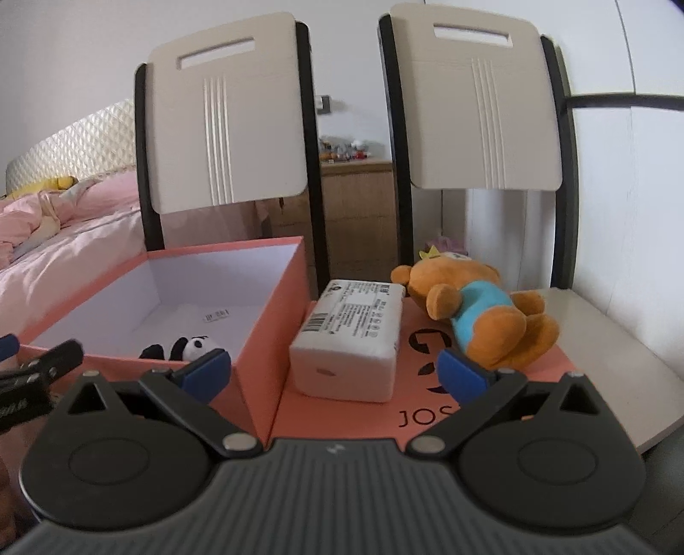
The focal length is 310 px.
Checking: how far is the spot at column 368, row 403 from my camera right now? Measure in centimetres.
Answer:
25.6 centimetres
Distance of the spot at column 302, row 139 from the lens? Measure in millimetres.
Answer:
459 millimetres
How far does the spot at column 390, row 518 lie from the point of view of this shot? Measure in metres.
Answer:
0.037 metres
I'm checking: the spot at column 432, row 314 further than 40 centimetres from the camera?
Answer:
No
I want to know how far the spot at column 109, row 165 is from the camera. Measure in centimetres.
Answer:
116.5 centimetres
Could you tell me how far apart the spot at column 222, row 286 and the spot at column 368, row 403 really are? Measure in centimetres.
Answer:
35.3 centimetres
